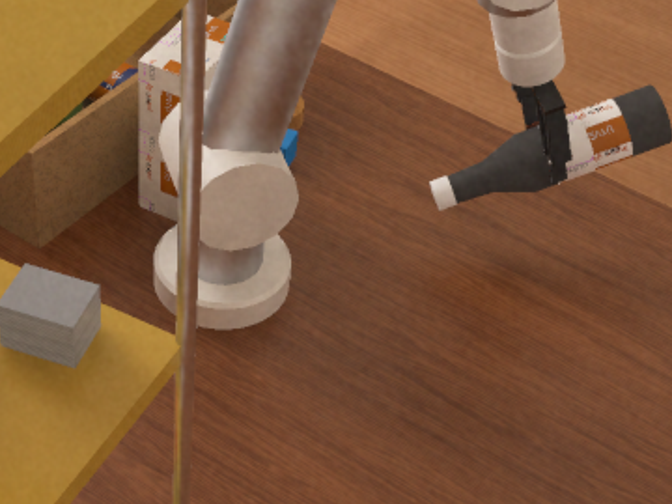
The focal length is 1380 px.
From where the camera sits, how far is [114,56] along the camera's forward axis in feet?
2.09

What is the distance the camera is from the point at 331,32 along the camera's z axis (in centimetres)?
291.0

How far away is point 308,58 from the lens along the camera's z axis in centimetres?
112.5

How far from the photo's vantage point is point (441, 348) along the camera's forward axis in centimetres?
128.4

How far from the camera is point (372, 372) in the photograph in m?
1.25

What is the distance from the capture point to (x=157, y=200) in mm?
1368
